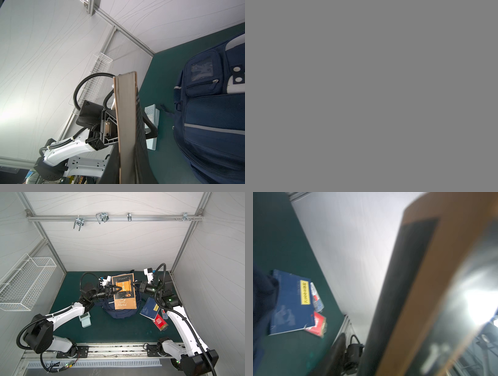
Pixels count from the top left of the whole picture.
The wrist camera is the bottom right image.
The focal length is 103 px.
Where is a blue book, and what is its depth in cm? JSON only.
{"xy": [291, 303], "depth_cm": 34.3}
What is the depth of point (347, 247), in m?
0.62
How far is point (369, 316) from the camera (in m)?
0.73
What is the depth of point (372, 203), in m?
0.56
